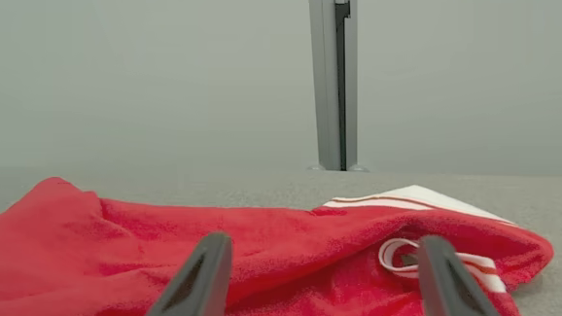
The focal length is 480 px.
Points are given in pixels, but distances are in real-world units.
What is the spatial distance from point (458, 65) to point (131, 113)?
0.530 meters

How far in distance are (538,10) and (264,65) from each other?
38.7 cm

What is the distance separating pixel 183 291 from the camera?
0.090m

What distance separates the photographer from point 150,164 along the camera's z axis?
2.834 feet

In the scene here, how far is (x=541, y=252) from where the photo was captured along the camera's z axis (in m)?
0.257

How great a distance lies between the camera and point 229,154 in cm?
82.5

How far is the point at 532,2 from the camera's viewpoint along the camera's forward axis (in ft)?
2.028

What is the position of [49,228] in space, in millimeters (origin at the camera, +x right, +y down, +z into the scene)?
(-165, 51, 352)

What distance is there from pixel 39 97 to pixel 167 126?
0.236 metres

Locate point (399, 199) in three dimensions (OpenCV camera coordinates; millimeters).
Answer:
(80, 28, 316)

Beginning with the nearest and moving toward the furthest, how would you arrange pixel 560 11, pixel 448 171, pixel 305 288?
pixel 305 288 < pixel 560 11 < pixel 448 171

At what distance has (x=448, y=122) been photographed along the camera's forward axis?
707mm

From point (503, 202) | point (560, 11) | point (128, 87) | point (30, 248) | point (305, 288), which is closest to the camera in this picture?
point (305, 288)

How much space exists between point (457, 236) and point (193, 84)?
59.9cm

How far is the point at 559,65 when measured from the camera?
636mm

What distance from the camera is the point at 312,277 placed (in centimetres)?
27.0

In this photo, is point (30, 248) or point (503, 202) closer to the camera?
point (30, 248)

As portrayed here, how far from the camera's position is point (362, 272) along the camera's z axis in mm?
270

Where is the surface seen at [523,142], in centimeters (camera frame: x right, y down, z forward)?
(36.2, -2.6, 68.6)

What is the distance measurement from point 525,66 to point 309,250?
0.536 m

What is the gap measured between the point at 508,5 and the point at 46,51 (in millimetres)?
713

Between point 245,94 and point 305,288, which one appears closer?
point 305,288
